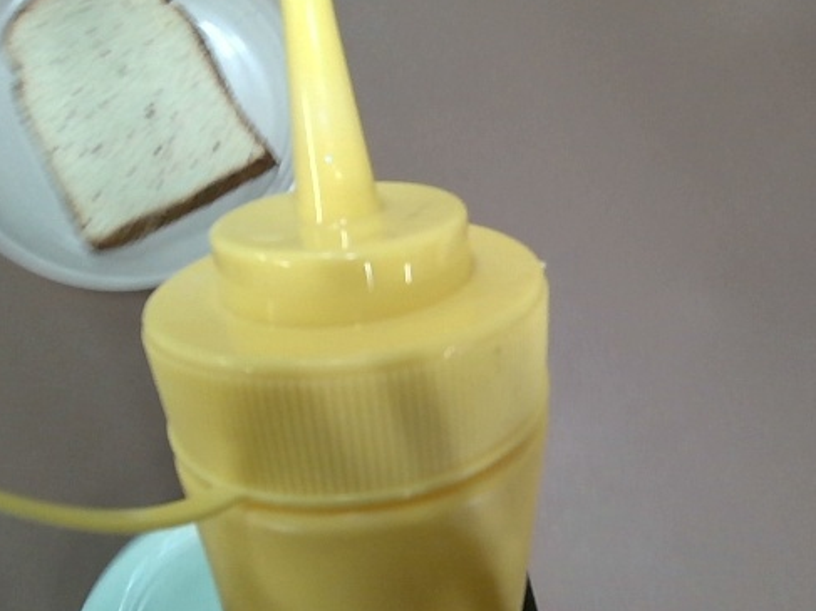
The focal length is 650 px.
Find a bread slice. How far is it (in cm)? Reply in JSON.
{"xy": [129, 107], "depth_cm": 33.7}
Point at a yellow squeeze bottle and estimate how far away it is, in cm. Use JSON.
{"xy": [349, 360], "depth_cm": 7.8}
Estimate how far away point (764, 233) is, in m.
0.37
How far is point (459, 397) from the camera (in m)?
0.08
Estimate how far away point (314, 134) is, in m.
0.09
